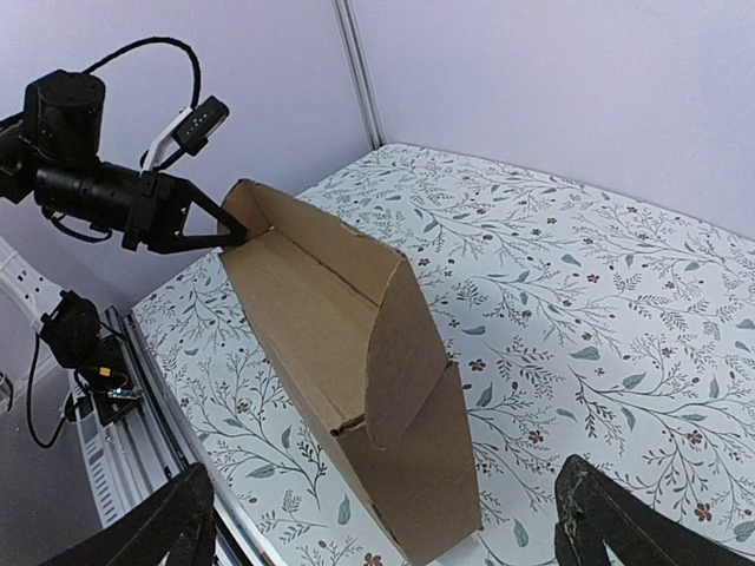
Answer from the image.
Q1. Relative to the gripper, is the box at <332, 300> on the right or the left in this photo?
A1. left

Q2. Should the flower-patterned table cover at <593, 309> go left or right if it is to be horizontally centred in this photo?
A2. left

Q3. Does moving the flower-patterned table cover at <593, 309> to where the box at <332, 300> is mean moving it farther from the camera or closer to the camera?
A3. closer

